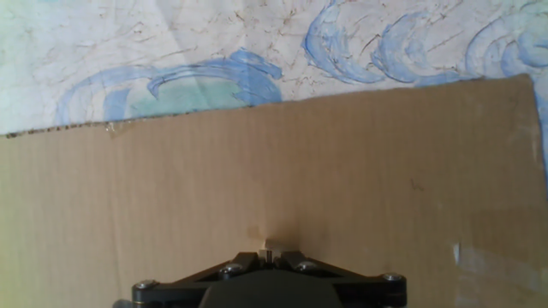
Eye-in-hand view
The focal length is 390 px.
Query: I need the actual distance from pixel x=422, y=13 to pixel x=452, y=109, not the on-screen one.
Result: Roughly 3.3 inches.
Query: Distance between pixel x=167, y=182 and pixel x=377, y=172 please
Result: Straight line: 6.7 inches.
Query: quick q: pixel x=452, y=109 under 7 inches from the cam?
Result: No
Query: What's the camera depth reading for pixel x=167, y=182?
Result: Looks like 12.4 inches.
Query: how far is pixel x=157, y=272 from pixel x=95, y=266 in real life
Result: ~2.0 inches
Query: Give me the depth of pixel x=95, y=266.
Result: The camera is 12.4 inches from pixel x=95, y=266.
